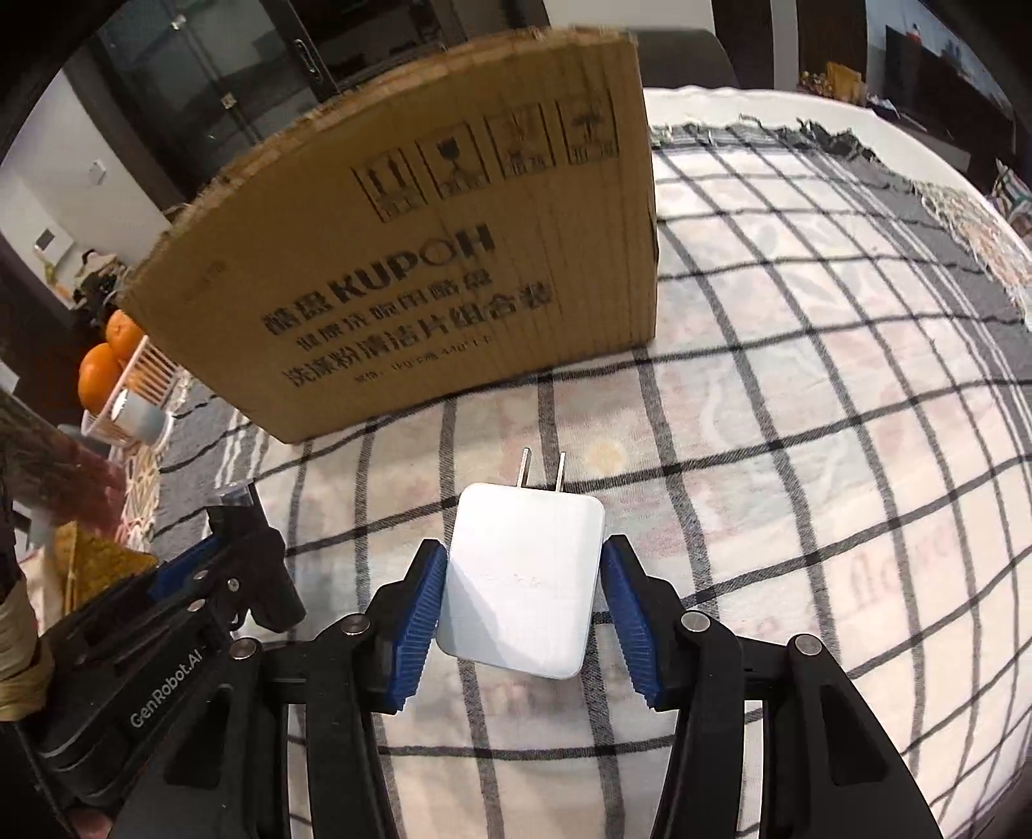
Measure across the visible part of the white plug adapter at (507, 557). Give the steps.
True span ≈ 4.2 cm
Edges: (450, 548), (597, 572)
Apparent span = √((597 - 450)² + (572 - 548)²) = 149 px
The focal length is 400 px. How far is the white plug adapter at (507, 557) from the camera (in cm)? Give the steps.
Distance = focal length × true span / apparent span = 400 × 4.2 / 149 = 11.3 cm
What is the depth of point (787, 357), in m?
0.17
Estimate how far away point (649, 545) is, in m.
0.15
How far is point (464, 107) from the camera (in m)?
0.08
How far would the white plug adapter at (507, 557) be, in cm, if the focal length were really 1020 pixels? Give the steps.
Distance = focal length × true span / apparent span = 1020 × 4.2 / 149 = 28.8 cm
